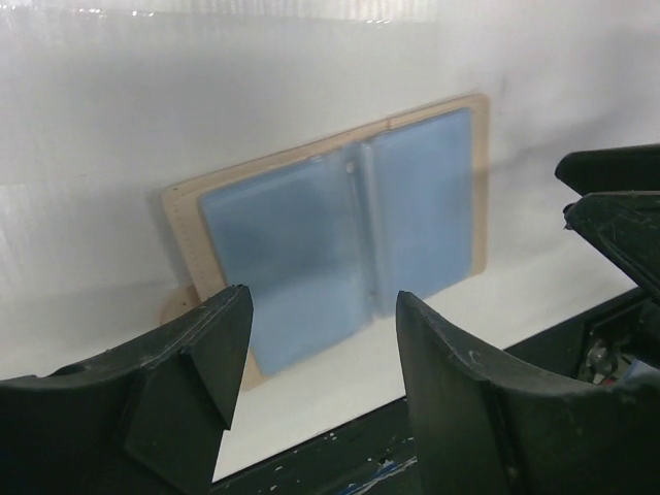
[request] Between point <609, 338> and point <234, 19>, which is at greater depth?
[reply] point <609, 338>
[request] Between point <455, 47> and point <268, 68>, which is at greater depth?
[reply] point <455, 47>
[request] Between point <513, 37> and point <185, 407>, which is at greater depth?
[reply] point <513, 37>
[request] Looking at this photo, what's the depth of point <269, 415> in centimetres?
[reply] 21.4 cm
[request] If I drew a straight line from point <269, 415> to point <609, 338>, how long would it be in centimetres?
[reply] 34.7 cm
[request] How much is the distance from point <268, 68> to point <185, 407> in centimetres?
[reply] 11.8 cm
